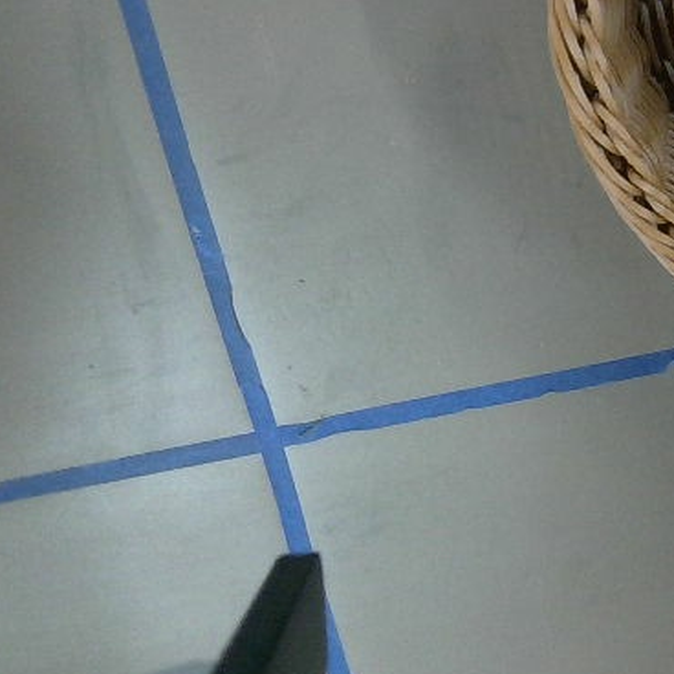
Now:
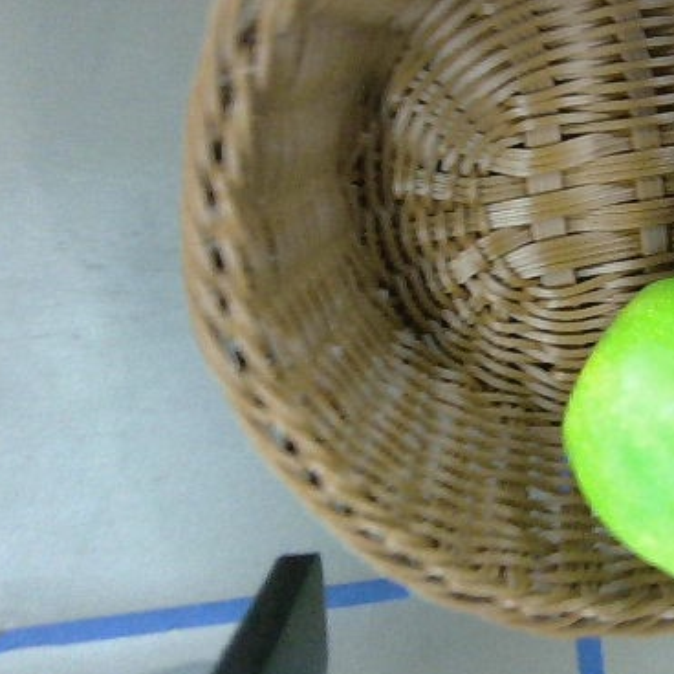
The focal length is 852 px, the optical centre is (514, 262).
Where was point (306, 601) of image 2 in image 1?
on the gripper
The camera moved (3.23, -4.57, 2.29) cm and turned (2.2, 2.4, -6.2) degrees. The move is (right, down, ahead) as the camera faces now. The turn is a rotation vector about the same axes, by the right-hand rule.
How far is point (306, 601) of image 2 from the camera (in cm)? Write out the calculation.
Match in image 1: it moves with the camera, so can't triangulate
Depth by eye: about 13.4 cm
